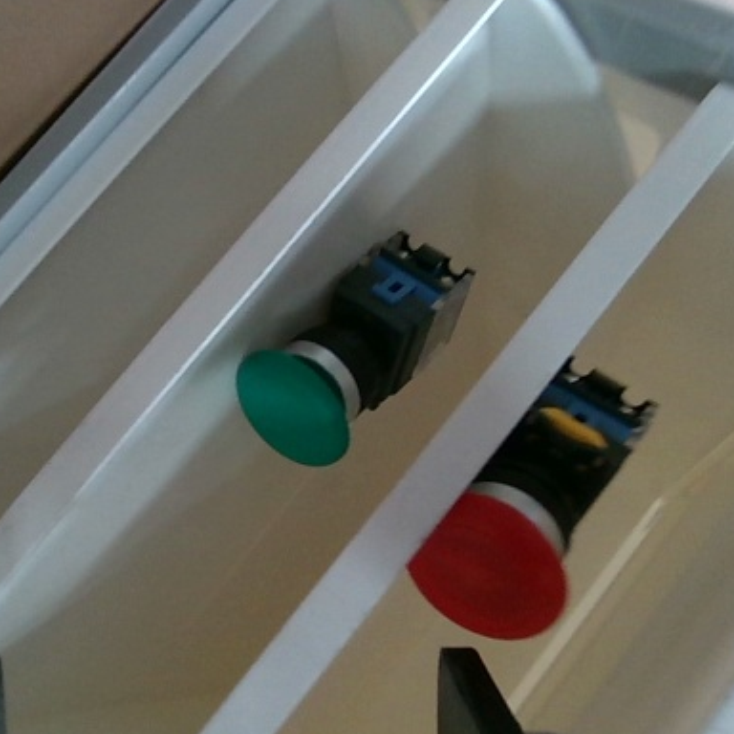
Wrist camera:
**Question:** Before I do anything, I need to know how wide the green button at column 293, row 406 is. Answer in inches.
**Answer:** ~1.5 inches

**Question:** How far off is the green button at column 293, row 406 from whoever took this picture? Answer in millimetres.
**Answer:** ~196 millimetres

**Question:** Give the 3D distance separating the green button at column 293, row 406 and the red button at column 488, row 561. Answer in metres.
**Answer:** ~0.062 metres

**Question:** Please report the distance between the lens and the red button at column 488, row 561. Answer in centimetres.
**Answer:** ~17.3 centimetres

